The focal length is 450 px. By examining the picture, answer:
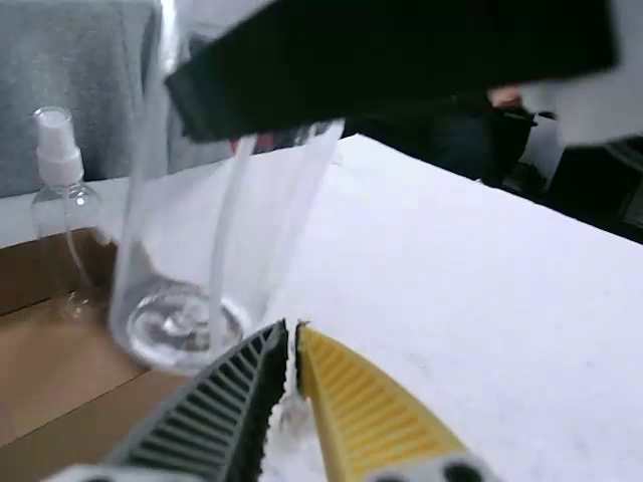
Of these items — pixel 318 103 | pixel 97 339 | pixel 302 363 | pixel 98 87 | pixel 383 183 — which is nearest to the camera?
pixel 318 103

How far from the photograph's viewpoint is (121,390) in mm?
237

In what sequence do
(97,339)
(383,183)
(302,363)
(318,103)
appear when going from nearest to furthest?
(318,103)
(302,363)
(97,339)
(383,183)

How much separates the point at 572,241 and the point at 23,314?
55.4cm

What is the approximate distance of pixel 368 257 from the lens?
45.3 cm

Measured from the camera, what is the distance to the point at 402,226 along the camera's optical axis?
522 mm

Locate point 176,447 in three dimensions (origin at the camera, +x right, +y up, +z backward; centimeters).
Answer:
(-2.6, -3.7, -8.1)

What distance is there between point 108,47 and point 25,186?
15.2cm

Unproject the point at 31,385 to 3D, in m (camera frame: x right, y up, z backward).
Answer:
(-0.174, -0.086, -0.271)

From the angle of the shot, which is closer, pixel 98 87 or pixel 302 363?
pixel 302 363

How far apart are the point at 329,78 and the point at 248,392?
6.5cm

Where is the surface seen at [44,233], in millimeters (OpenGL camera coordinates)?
(-174, 5, -284)

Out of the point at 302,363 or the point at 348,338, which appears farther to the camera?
the point at 348,338

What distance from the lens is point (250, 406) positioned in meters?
0.093

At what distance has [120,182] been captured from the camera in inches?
19.98

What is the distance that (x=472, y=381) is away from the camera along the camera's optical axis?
12.74 inches

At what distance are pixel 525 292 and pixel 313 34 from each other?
1.381 ft

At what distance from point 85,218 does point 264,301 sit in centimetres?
14.6

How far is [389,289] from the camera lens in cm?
40.7

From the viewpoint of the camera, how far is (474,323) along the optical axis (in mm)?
381

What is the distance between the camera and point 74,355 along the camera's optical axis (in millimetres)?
295

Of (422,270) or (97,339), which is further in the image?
(422,270)

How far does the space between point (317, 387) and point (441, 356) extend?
261 mm
